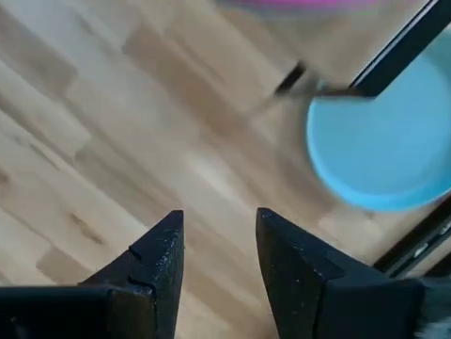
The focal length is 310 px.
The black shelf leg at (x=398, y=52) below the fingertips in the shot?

No.

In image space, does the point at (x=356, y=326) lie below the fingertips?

Yes.

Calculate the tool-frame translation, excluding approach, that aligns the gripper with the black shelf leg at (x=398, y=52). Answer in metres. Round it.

Go 0.08 metres to the right and 0.06 metres up.

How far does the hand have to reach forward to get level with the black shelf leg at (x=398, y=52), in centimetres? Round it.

5 centimetres ahead.

